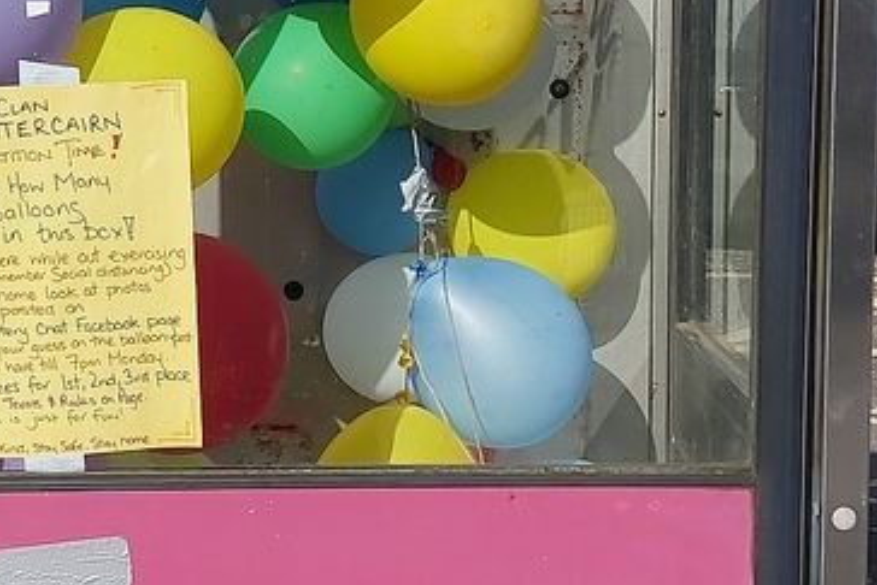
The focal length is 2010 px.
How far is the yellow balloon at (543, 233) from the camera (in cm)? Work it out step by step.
Edge pixels: (452, 196), (614, 258)
True size: about 23.2 cm
Apparent size = sqrt((614 - 452)^2 + (258 - 196)^2) = 173 px
Distance = focal length * true size / apparent size = 2010 * 23.2 / 173 = 269.5 cm
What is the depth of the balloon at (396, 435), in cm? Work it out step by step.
Edge pixels: (317, 461), (475, 460)
True size: about 19.6 cm
Apparent size = sqrt((475 - 317)^2 + (461 - 460)^2) = 158 px
Distance = focal length * true size / apparent size = 2010 * 19.6 / 158 = 249.3 cm
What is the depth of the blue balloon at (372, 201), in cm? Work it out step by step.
Edge pixels: (388, 130), (387, 257)
True size: about 17.0 cm
Apparent size = sqrt((388 - 387)^2 + (257 - 130)^2) = 127 px
Distance = focal length * true size / apparent size = 2010 * 17.0 / 127 = 269.1 cm
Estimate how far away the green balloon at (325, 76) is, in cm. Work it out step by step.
Edge pixels: (316, 1), (316, 174)
True size: about 21.7 cm
Apparent size = 174 - 1 = 173 px
Distance = focal length * true size / apparent size = 2010 * 21.7 / 173 = 252.1 cm
